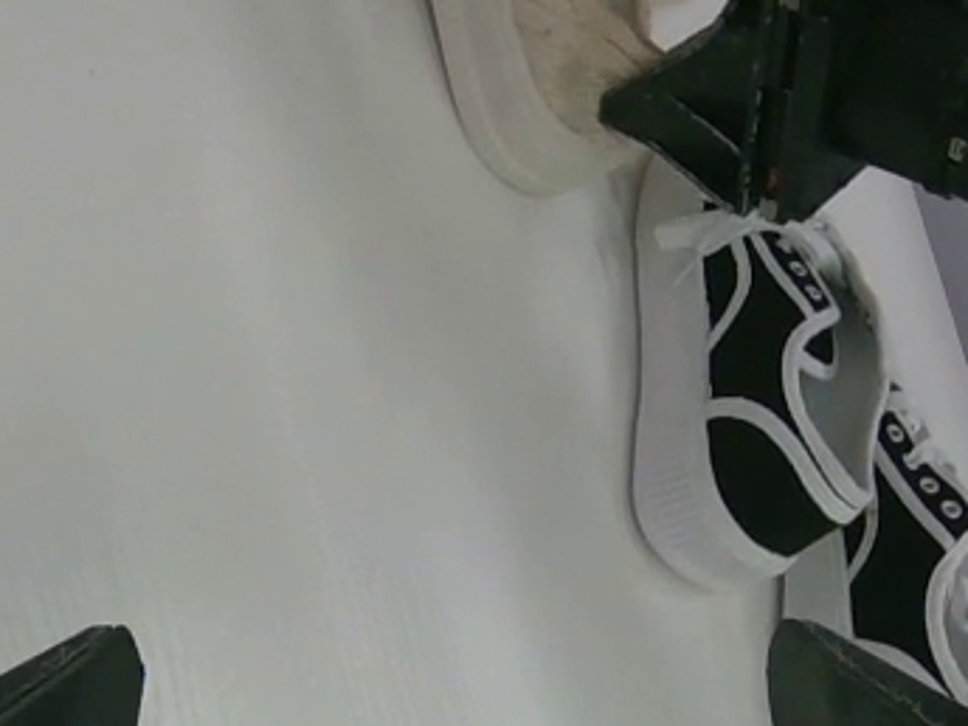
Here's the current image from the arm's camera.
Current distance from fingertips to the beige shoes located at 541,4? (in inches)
About 14.8 inches straight-line.
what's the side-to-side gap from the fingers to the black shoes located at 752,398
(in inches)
I'd say 4.8 inches right.
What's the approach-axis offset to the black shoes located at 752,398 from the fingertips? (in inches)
Approx. 9.4 inches.
